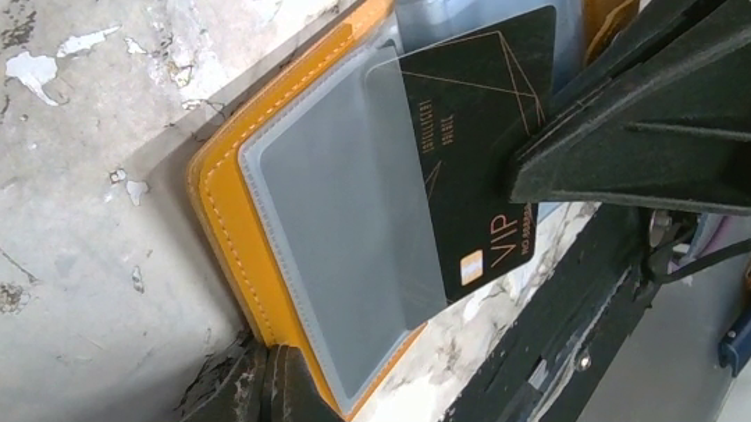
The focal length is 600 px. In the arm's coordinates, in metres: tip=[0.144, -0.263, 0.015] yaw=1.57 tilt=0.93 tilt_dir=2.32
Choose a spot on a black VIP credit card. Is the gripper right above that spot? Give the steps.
Black VIP credit card: at (476, 77)
Spot straight below the gripper: (260, 353)
Error right in the image ≈ 0.054 m
Error up in the image ≈ 0.067 m
Image right, in the arm's axes = (cos(yaw), sin(yaw)) = (cos(1.57), sin(1.57)) = (0.001, 1.000)
Image up, in the arm's axes = (-sin(yaw), cos(yaw)) = (-1.000, 0.001)
Move = error right · image right + error up · image up = 0.054 · (0.001, 1.000) + 0.067 · (-1.000, 0.001) = (-0.067, 0.054) m
Goal = tip + move = (0.144, -0.263) + (-0.067, 0.054) = (0.077, -0.209) m
Distance to move = √((-0.067)² + 0.054²) = 0.086 m
Lined up (within 0.02 m)? 0.086 ≥ 0.02, so no
